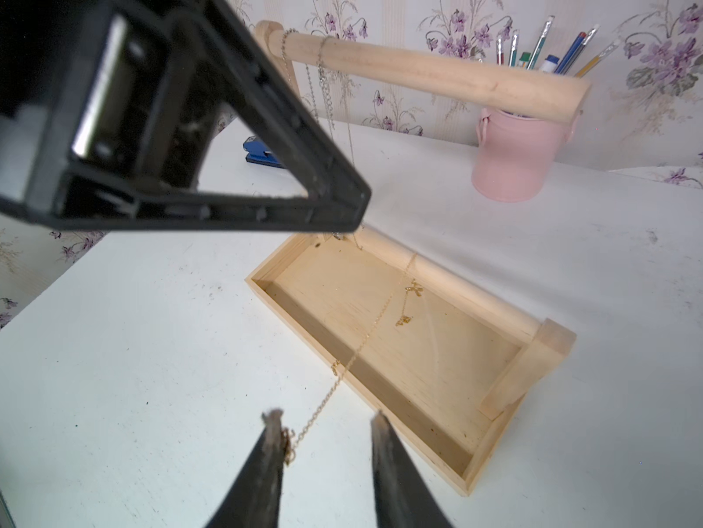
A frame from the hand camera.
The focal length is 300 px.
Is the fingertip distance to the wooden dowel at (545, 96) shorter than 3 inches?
nope
